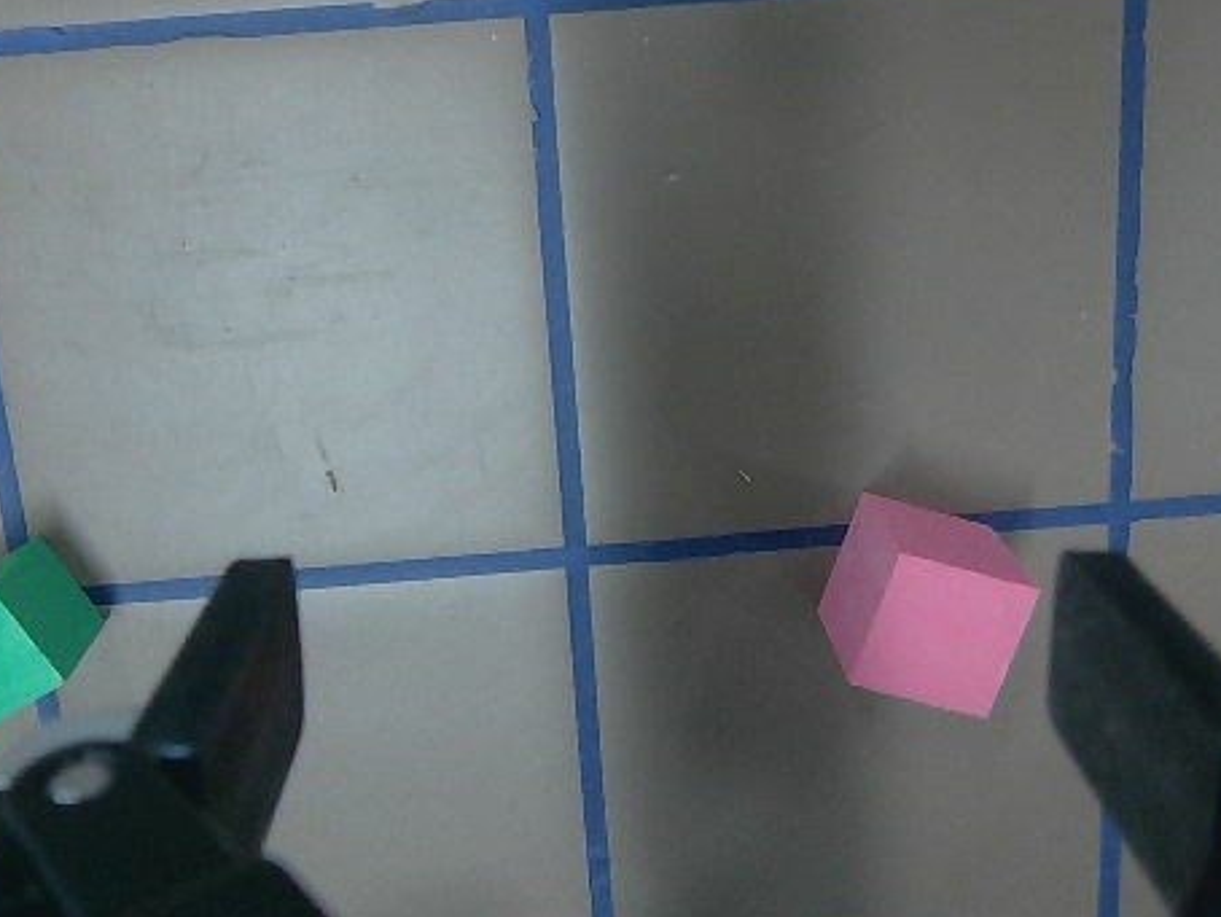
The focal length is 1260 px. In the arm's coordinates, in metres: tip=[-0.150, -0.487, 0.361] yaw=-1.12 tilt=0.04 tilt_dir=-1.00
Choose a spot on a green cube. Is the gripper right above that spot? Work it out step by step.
Green cube: at (9, 633)
Going straight down, the gripper lands at: (593, 191)
Error right in the picture ≈ -0.233 m
Error up in the picture ≈ -0.165 m
Picture right, in the arm's axes = (cos(yaw), sin(yaw)) = (cos(-1.12), sin(-1.12)) = (0.436, -0.900)
Picture up, in the arm's axes = (-sin(yaw), cos(yaw)) = (0.900, 0.436)
Move = error right × picture right + error up × picture up = -0.233 × (0.436, -0.900) + (-0.165) × (0.900, 0.436) = (-0.250, 0.138) m
New position = tip + move = (-0.150, -0.487) + (-0.250, 0.138) = (-0.400, -0.349) m
Distance to move = √((-0.250)² + 0.138²) = 0.286 m
Lined up (within 0.02 m)? 0.286 ≥ 0.02, so no
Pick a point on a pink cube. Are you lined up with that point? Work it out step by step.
Pink cube: at (929, 598)
Going straight down, the gripper lands at: (593, 191)
Error right in the picture ≈ 0.127 m
Error up in the picture ≈ -0.154 m
Picture right, in the arm's axes = (cos(yaw), sin(yaw)) = (cos(-1.12), sin(-1.12)) = (0.436, -0.900)
Picture up, in the arm's axes = (-sin(yaw), cos(yaw)) = (0.900, 0.436)
Move = error right × picture right + error up × picture up = 0.127 × (0.436, -0.900) + (-0.154) × (0.900, 0.436) = (-0.083, -0.181) m
New position = tip + move = (-0.150, -0.487) + (-0.083, -0.181) = (-0.233, -0.668) m
Distance to move = √((-0.083)² + (-0.181)²) = 0.199 m
Lined up (within 0.02 m)? 0.199 ≥ 0.02, so no
